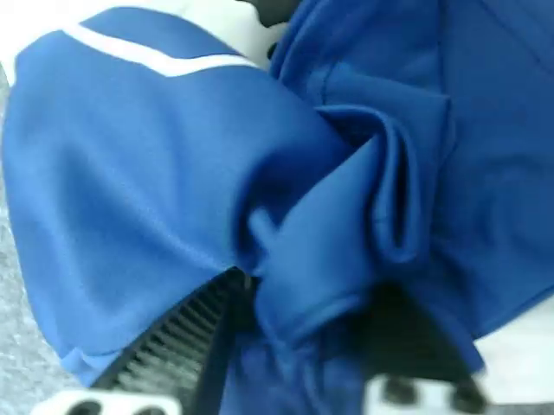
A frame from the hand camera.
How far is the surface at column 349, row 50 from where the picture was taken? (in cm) approx. 13.1cm
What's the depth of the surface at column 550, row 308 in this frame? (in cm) approx. 13.6cm
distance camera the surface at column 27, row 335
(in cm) approx. 19.6cm
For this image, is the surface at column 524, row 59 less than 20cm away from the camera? yes
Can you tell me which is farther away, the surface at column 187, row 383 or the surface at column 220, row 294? the surface at column 220, row 294
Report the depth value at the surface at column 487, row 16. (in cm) approx. 12.6cm
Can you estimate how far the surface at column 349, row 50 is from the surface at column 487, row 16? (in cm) approx. 4.5cm
